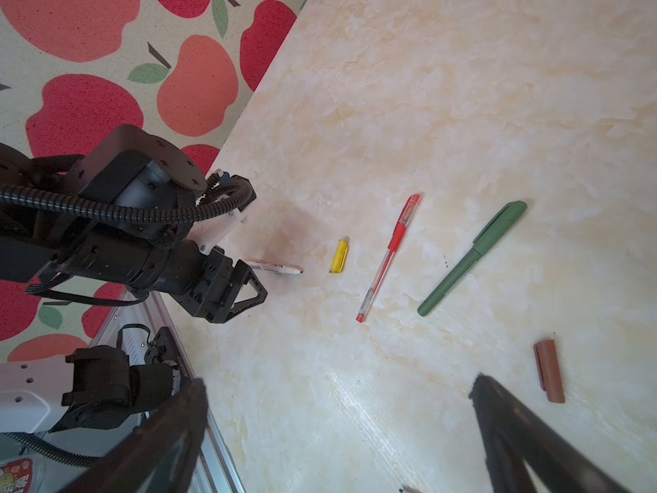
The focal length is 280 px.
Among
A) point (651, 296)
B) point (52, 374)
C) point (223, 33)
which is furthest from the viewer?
point (223, 33)

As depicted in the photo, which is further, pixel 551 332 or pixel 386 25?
pixel 386 25

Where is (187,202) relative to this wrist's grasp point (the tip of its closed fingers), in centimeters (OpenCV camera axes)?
(-10.7, -7.8, 10.8)

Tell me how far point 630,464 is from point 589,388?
0.044 m

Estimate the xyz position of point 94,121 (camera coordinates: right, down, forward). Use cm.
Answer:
(-41.0, -20.5, 49.2)

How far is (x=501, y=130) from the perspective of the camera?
0.284 m

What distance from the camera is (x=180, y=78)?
541mm

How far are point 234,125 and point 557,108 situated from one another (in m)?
0.604

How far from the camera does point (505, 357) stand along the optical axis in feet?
0.775

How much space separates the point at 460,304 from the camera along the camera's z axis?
10.43 inches

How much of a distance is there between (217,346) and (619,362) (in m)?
0.459

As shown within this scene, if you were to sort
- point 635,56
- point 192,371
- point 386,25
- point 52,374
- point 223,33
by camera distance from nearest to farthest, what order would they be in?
1. point 635,56
2. point 52,374
3. point 386,25
4. point 192,371
5. point 223,33

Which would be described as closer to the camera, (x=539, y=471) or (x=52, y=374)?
(x=539, y=471)

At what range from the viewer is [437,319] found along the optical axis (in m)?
0.273

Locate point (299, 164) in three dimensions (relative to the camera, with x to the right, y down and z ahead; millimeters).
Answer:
(-45, -125, 443)

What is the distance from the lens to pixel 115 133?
0.613ft

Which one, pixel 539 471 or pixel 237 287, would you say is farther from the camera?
pixel 237 287

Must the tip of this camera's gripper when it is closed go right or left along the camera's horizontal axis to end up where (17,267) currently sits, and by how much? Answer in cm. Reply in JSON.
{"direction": "left", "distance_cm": 18.7}

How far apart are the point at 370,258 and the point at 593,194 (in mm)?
212

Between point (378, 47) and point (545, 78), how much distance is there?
0.239 metres

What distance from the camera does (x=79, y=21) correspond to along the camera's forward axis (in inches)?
16.77

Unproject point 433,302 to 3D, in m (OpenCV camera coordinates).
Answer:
(0.106, 0.052, 0.274)

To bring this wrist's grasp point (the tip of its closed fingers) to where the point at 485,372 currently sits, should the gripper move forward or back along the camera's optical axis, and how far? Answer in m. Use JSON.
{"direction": "forward", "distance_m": 0.145}

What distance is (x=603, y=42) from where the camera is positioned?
0.252 metres

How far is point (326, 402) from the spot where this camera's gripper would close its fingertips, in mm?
247

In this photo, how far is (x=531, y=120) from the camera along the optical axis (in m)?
0.271

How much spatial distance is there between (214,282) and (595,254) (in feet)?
1.103
